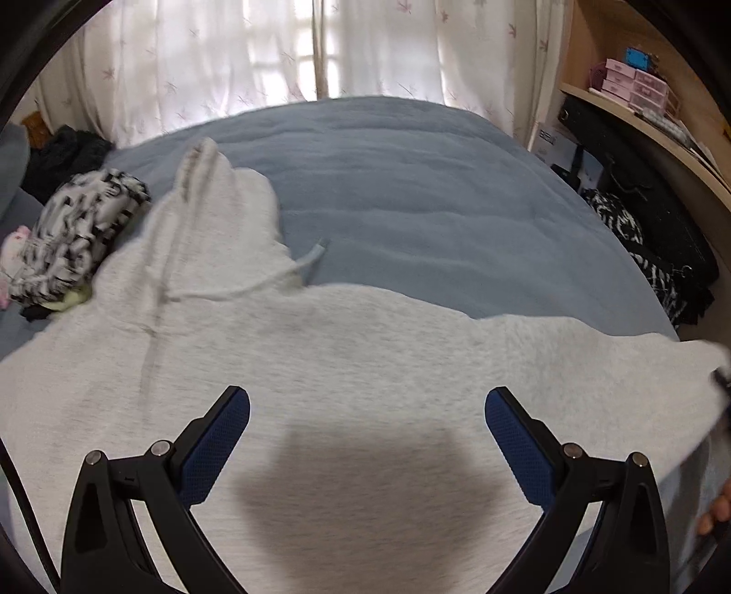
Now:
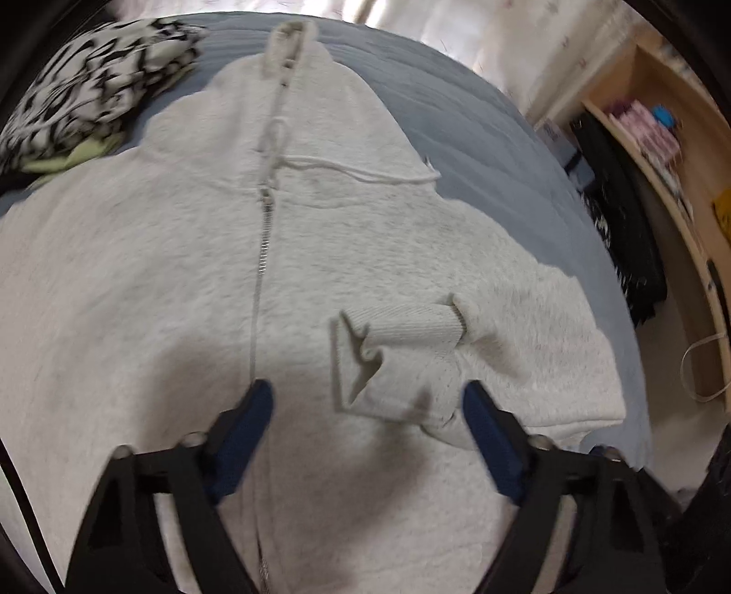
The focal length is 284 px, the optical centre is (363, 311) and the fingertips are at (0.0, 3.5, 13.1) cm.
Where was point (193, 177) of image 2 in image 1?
[114, 325]
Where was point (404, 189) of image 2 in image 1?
[249, 299]
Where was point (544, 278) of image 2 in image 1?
[486, 338]
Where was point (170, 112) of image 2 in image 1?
[105, 273]
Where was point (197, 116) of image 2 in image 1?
[120, 272]
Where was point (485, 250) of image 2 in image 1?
[362, 335]
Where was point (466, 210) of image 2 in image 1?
[322, 297]
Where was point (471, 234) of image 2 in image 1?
[330, 324]
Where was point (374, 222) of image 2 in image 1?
[217, 341]
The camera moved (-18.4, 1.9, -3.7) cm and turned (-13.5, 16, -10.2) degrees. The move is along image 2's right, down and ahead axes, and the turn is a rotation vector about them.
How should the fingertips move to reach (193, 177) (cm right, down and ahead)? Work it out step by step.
In image 1: (114, 325)
Lens distortion: too large to triangulate
Depth ≈ 16.6 cm
Right of the camera ≈ -12.6 cm
Down from the camera ≈ -10.0 cm
From the fingertips = (right, down, depth) − fingertips = (-12.6, -10.0, 16.6) − (0.0, 3.5, 13.1) = (-12.6, -13.5, 3.5) cm
If I closed now, would that point be between the fingertips? no
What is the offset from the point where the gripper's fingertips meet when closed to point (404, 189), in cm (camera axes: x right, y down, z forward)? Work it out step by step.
In image 1: (249, 299)
Lens distortion: small
Without the rotation = (249, 299) rotated by (13.5, -16, 10.2) degrees = (144, 188)
Shift in x = 144 − 404 = -260 px
Pixels from centre = 144 − 363 = -219 px
Depth = (focal length × move right − pixels from centre × move ahead) ÷ shift = (284 × (-18.4) − (-219) × (-3.7)) ÷ (-260) = (-5225.6 − 810.3) ÷ (-260) = -6035.9 ÷ (-260) = 23.2 cm
Right of the camera ≈ 3.6 cm
Down from the camera ≈ -10.8 cm
From the fingertips = (right, down, depth) − fingertips = (3.6, -10.8, 23.2) − (0.0, 3.5, 13.1) = (3.6, -14.3, 10.1) cm
If I closed now, would that point be between the fingertips? no
